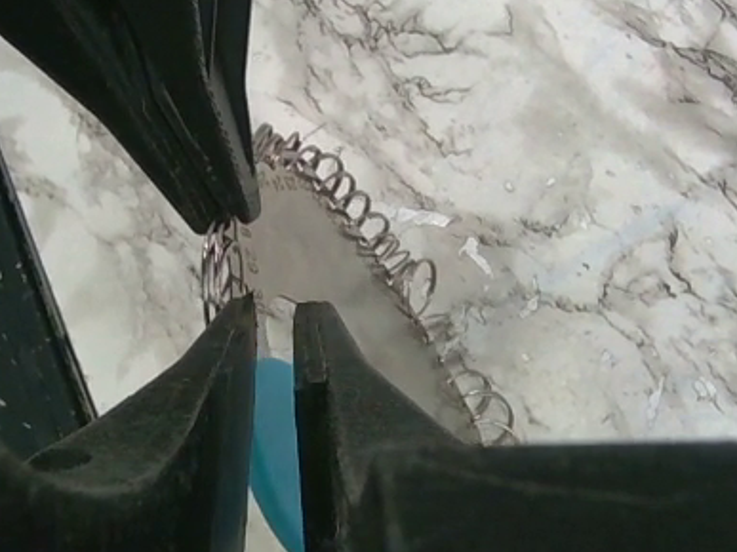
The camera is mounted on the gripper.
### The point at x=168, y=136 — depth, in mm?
Estimated at 138 mm.

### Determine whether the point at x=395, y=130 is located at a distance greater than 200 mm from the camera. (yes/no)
yes

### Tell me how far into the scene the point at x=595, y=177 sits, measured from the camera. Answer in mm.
About 317 mm from the camera.

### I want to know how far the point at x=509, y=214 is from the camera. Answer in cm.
Looks like 31.9 cm.

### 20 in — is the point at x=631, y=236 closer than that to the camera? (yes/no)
yes

